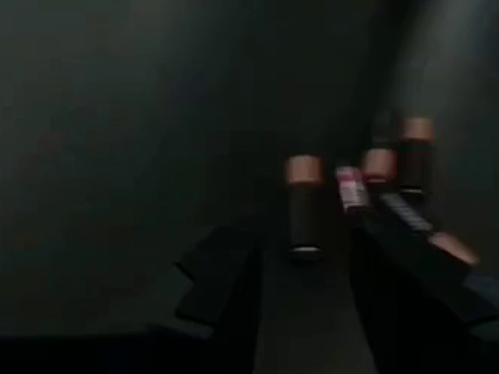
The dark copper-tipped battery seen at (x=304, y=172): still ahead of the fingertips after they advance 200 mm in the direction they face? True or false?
False.
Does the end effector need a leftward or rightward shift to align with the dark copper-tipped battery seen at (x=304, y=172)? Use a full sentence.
To grasp the dark copper-tipped battery seen at (x=304, y=172), the jaws have to slide right.
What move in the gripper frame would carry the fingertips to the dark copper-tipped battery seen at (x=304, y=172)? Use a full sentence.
The TCP reaches the dark copper-tipped battery seen at (x=304, y=172) after a tool-frame translation of 12 mm right, 36 mm down and 111 mm forward.
